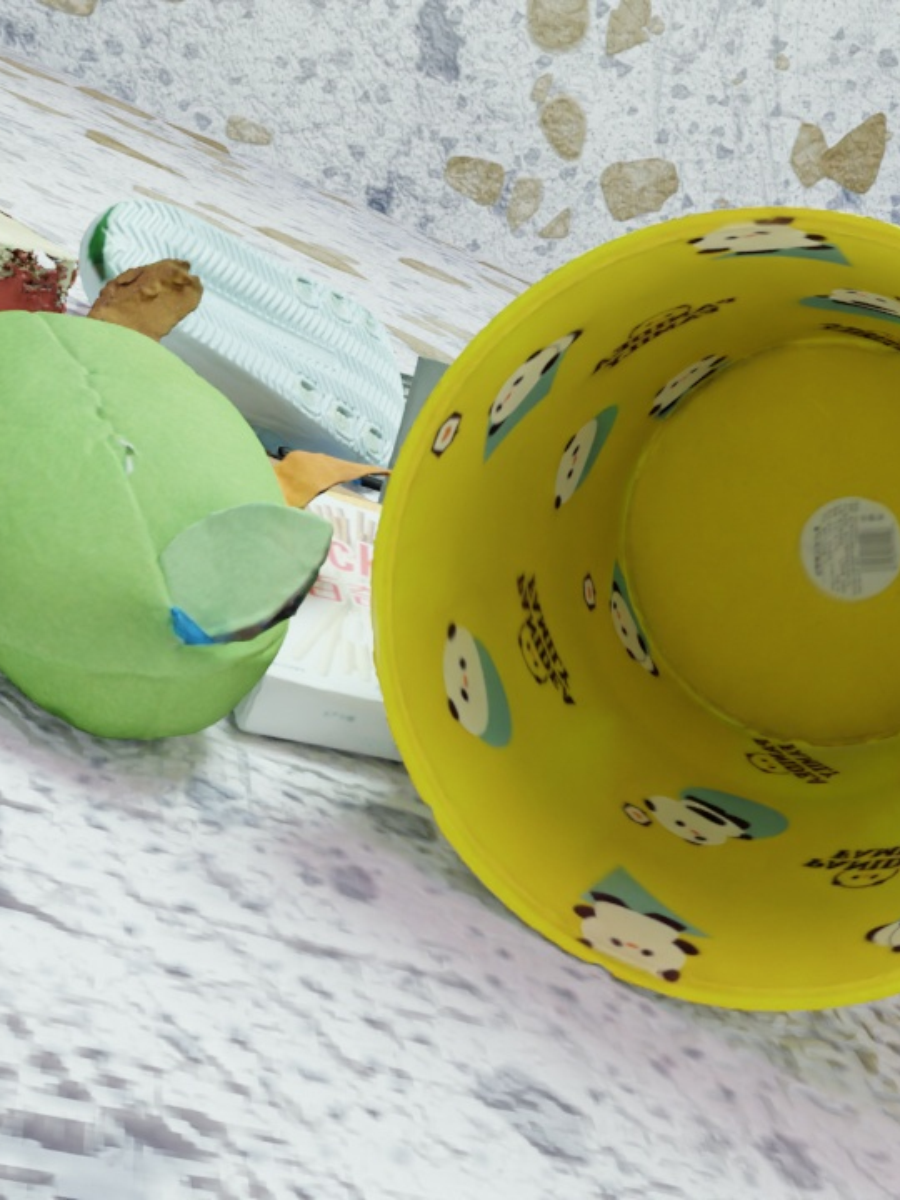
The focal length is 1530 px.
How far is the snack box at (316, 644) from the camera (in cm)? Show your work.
Edges: (337, 491), (337, 751)
Physical span ≈ 9.7 cm
Span in pixels = 751 − 491 = 260 px
Distance = focal length × physical span / span in pixels = 1530 × 9.7 / 260 = 57.1 cm
